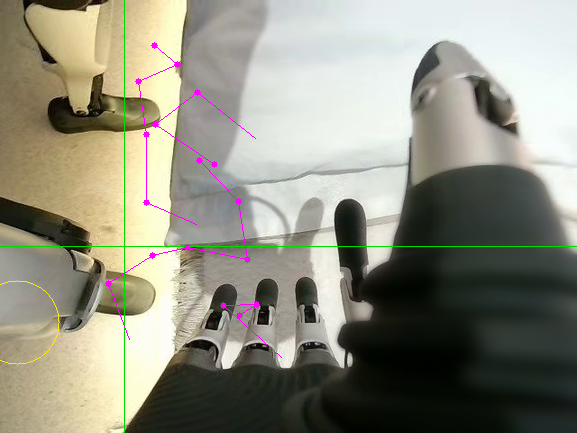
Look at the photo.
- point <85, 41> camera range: 15.3in
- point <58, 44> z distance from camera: 14.9in
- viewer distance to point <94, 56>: 16.5in
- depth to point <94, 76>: 18.0in
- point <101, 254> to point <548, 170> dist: 23.2in
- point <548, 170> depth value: 7.6in
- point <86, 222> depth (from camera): 19.2in
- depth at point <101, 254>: 19.0in
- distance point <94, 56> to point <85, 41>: 1.3in
